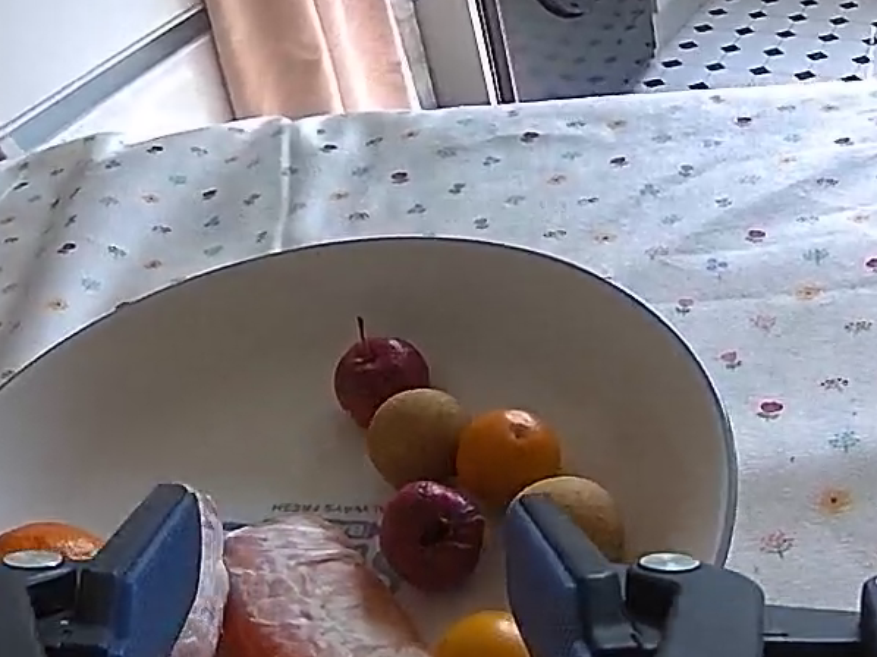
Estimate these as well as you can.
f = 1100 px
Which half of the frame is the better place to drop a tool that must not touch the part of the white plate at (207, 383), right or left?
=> right
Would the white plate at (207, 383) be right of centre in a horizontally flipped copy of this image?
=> yes
